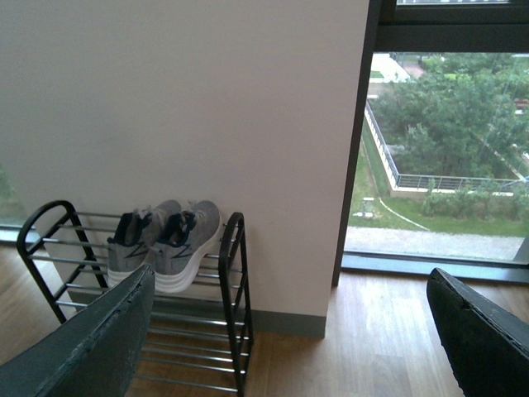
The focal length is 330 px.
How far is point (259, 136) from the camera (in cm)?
63.7
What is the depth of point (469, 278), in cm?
118.7
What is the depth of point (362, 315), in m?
1.089
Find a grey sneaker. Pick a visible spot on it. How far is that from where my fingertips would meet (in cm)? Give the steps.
Where the fingertips would meet: pixel (290, 276), depth ≈ 10.0 cm
Grey sneaker: pixel (140, 227), depth ≈ 62.8 cm
Forward = object depth − fingertip depth = 62.8 − 10.0 = 52.8 cm
Right of the fingertips ≈ -24.4 cm
Down from the fingertips ≈ 2.5 cm
Distance = √(forward² + right² + down²) = √(52.8² + (-24.4)² + 2.5²) = 58.2 cm
